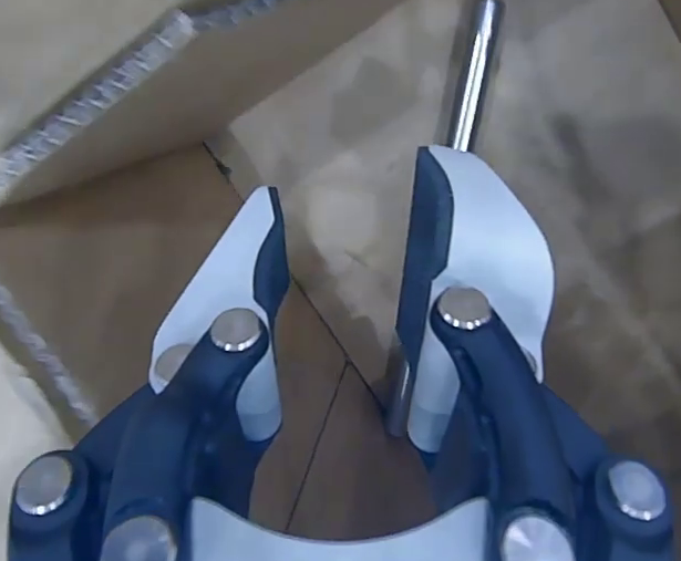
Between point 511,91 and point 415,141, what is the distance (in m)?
0.05

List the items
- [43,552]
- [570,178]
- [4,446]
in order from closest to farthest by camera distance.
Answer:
[43,552] < [4,446] < [570,178]

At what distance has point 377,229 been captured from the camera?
0.27 metres

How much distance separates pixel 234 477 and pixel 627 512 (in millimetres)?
57

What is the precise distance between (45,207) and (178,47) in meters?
0.09

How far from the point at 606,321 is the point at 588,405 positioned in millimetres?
49

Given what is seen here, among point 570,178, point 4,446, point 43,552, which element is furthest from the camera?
point 570,178

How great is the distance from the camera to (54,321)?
0.524 feet

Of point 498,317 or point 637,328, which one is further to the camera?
point 637,328

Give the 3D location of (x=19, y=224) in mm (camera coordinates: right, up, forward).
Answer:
(-95, 15, 159)

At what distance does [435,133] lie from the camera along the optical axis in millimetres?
244

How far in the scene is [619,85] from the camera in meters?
0.22

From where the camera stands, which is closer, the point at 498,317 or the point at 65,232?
the point at 498,317

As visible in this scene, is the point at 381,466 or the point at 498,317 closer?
the point at 498,317

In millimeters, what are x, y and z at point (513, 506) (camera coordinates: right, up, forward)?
(20, -27, 69)

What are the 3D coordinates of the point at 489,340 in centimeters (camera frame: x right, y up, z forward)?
(2.3, -1.0, 8.5)

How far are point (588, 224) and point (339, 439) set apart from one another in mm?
150

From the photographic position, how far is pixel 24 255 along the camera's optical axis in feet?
0.52

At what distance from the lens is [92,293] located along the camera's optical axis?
0.573 ft

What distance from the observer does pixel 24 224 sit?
0.16 m

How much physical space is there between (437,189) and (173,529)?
73 mm

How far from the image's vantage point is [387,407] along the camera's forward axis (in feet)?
0.97

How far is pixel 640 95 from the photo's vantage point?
21.8 centimetres
